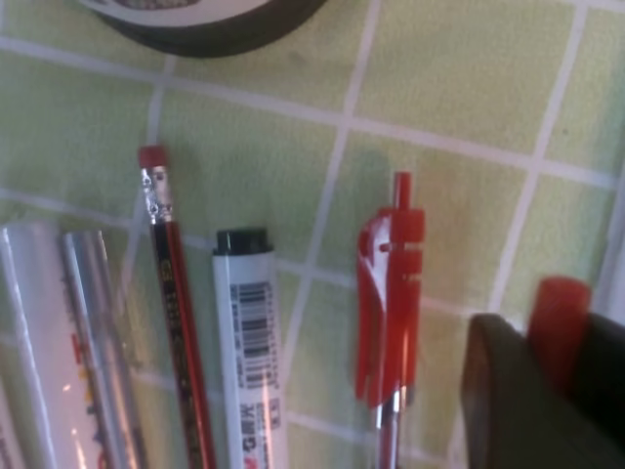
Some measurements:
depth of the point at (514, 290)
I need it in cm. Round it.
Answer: 15 cm.
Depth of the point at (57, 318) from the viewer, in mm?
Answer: 154 mm.
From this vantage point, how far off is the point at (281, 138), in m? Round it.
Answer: 0.15 m.
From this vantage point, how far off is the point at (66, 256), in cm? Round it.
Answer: 15 cm.
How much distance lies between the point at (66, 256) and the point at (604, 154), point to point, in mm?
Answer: 135 mm.
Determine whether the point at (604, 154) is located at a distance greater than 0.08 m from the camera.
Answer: Yes.
